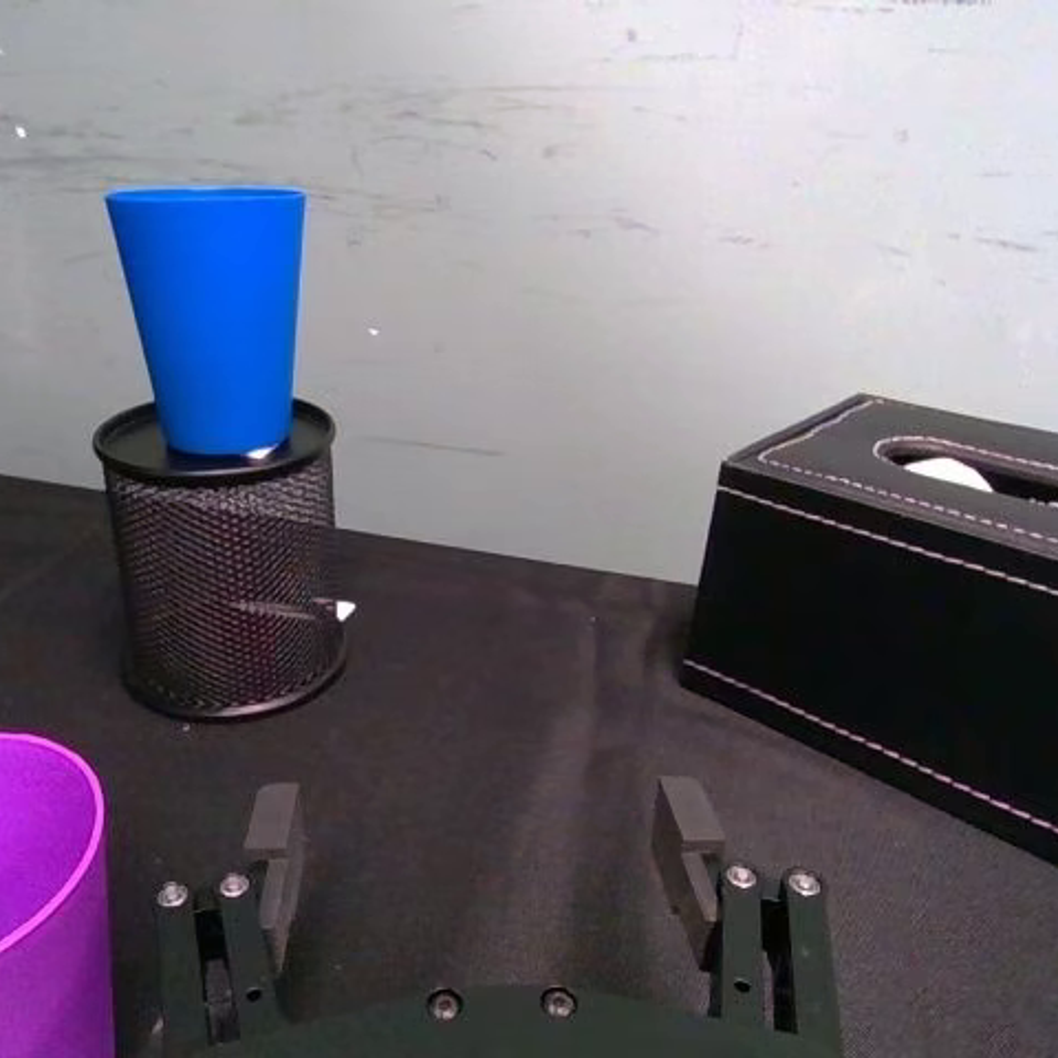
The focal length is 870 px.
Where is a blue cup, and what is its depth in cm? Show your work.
Pixel: (212, 254)
Opposite edges: (137, 321), (296, 321)
Apparent size = 296 - 137 = 159 px
Actual size ≈ 5.0 cm
Depth = focal length * actual size / apparent size = 870 * 5.0 / 159 = 27.4 cm
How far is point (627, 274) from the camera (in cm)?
61.4
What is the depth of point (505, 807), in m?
0.277
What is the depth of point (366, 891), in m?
0.245
